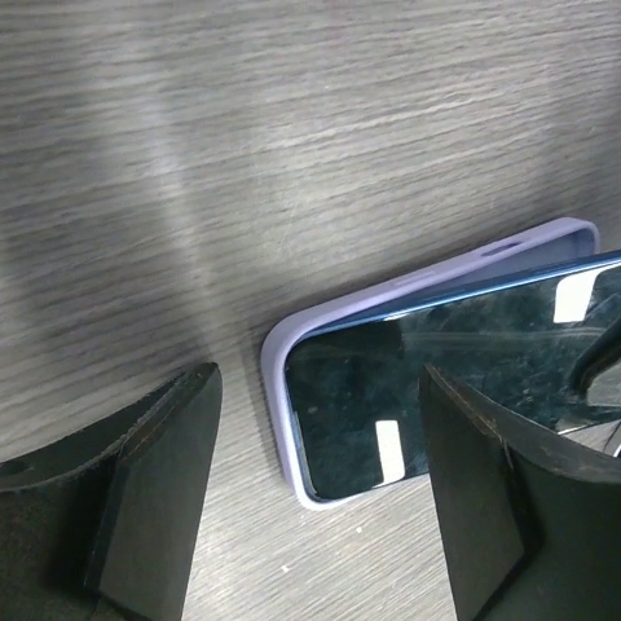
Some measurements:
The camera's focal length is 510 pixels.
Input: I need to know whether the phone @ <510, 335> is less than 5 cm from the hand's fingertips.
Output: No
